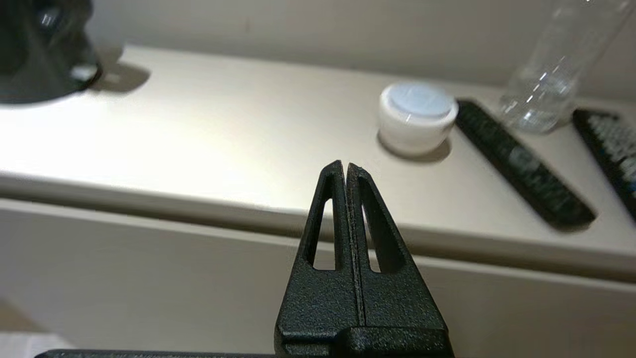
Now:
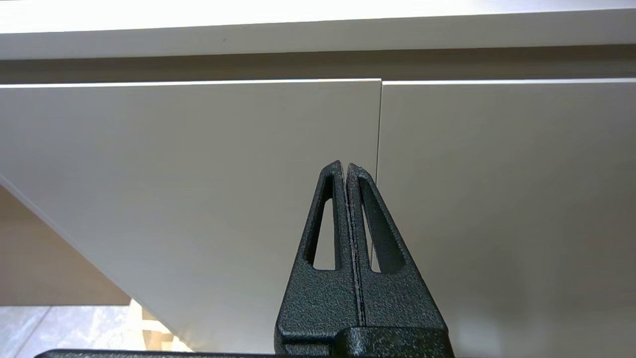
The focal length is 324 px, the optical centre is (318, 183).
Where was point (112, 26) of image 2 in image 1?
[112, 188]
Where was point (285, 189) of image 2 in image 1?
[259, 311]
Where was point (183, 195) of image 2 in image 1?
[158, 303]
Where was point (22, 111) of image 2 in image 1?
[2, 232]
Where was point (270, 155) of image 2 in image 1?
[248, 290]
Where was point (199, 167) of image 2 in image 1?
[178, 288]
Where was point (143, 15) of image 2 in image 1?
[143, 177]
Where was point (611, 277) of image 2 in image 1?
out of view
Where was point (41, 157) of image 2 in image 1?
[13, 263]
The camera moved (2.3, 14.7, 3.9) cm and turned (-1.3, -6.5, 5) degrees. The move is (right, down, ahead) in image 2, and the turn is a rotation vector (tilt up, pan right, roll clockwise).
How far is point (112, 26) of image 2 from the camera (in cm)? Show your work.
Match in image 1: (112, 188)
Lens distortion: small
With the camera's turn undone = (112, 188) rotated by (1.3, 6.5, -5) degrees = (161, 196)
Shift in y = 196 − 26 = 170 px
Pixels from centre = 196 − 183 = 13 px
Depth = (focal length × move down − pixels from centre × move ahead) ÷ shift = (324 × 14.7 − 13 × 3.9) ÷ 170 = (4762.8 − 50.7) ÷ 170 = 4712.1 ÷ 170 = 27.7 cm
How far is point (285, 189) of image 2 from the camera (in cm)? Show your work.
Match in image 1: (259, 311)
Lens distortion: small
With the camera's turn undone = (259, 311) rotated by (1.3, 6.5, -5) degrees = (307, 304)
Shift in y = 304 − 189 = 115 px
Pixels from centre = 304 − 183 = 121 px
Depth = (focal length × move down − pixels from centre × move ahead) ÷ shift = (324 × 14.7 − 121 × 3.9) ÷ 115 = (4762.8 − 471.9) ÷ 115 = 4290.9 ÷ 115 = 37.3 cm
